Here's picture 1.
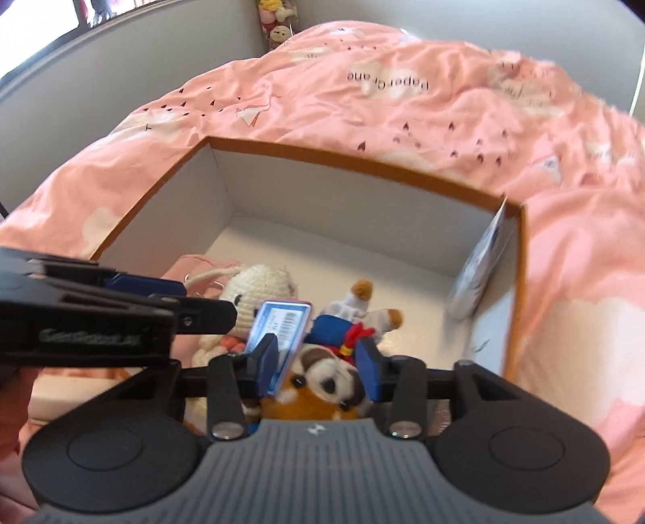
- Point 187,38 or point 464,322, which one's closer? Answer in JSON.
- {"result": "point 464,322"}
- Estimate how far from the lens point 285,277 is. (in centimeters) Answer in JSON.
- {"result_cm": 22.6}
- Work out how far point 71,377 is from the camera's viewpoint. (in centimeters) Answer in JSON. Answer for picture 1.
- {"result_cm": 22.1}
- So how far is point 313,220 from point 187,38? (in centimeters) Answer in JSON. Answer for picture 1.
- {"result_cm": 178.8}
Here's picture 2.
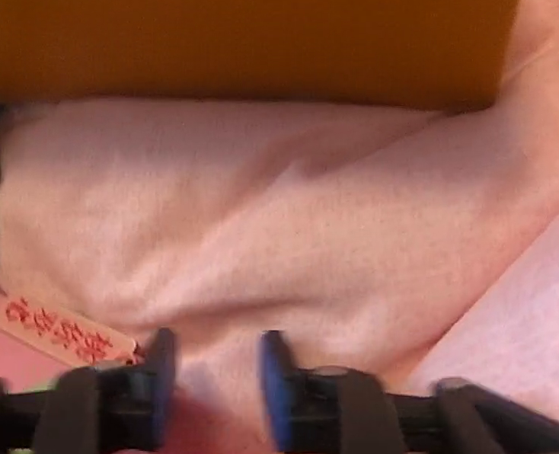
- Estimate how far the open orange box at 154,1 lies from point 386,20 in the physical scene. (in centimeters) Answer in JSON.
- {"result_cm": 6.2}
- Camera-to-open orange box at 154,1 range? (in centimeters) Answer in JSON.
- {"result_cm": 14.4}
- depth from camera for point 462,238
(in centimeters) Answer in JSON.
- {"result_cm": 16.1}
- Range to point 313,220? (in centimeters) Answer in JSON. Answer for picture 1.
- {"result_cm": 31.2}
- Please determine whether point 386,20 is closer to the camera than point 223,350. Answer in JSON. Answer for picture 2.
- {"result": true}
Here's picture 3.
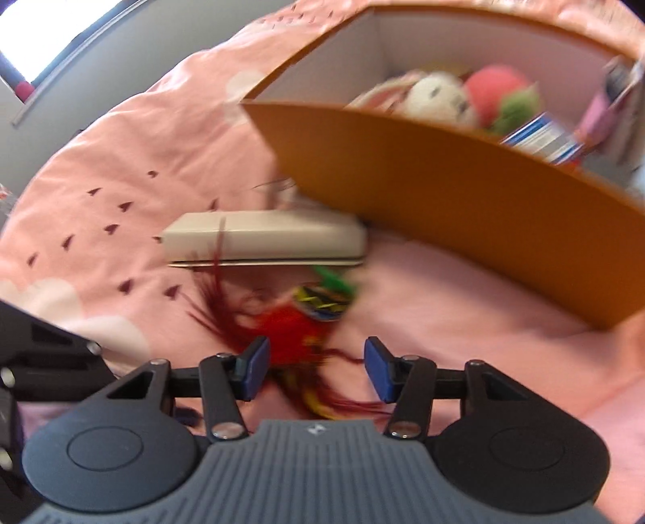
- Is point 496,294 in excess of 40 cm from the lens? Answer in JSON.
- {"result": false}
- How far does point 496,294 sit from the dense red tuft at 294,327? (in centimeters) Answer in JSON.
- {"result_cm": 13.9}
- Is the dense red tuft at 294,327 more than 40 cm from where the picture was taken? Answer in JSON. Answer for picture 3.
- {"result": false}
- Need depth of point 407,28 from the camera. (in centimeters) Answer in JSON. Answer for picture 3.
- {"result_cm": 23.5}
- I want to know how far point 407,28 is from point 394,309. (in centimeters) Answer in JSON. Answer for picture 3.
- {"result_cm": 29.3}
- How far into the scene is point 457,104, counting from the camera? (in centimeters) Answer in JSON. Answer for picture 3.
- {"result_cm": 16.0}
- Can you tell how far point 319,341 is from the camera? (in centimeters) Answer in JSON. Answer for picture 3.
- {"result_cm": 20.8}
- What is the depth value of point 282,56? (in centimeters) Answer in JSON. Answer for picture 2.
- {"result_cm": 16.7}
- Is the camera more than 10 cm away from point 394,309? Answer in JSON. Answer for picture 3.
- {"result": true}
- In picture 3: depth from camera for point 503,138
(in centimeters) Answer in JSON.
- {"result_cm": 18.8}
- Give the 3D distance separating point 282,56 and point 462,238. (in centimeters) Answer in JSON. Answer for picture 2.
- {"result_cm": 7.5}
